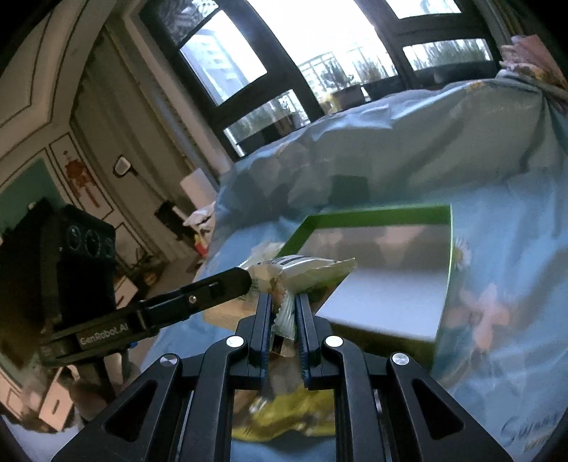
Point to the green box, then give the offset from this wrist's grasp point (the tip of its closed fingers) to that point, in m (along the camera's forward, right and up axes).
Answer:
(373,217), offset (0.205, 0.147, 0.078)

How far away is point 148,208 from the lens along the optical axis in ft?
5.88

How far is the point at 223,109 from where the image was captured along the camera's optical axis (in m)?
1.20

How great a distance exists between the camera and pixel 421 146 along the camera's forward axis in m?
0.39

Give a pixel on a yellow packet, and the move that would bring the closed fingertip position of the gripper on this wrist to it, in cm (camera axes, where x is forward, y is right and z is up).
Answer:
(284, 416), offset (5.0, 0.1, -14.7)

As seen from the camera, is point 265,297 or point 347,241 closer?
point 265,297

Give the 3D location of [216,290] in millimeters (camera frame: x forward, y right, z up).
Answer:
(128, -40, -29)

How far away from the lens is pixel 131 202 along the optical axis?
183.3 centimetres

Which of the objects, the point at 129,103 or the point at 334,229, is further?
the point at 129,103

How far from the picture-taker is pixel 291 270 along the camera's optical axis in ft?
0.42

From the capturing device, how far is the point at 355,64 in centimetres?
84.9

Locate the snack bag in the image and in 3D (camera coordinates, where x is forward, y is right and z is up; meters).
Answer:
(302,270), at (0.129, 0.012, -0.016)

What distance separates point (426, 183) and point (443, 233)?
7.67 inches

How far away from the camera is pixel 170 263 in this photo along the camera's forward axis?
90.95 inches

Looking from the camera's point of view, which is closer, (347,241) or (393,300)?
(393,300)

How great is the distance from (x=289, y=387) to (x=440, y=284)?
232 millimetres

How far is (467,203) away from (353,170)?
11.67 inches

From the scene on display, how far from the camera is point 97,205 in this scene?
5.749 ft

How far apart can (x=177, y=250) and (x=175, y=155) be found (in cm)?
110.8

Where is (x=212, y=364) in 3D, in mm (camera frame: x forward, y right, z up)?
(65, -24, -42)
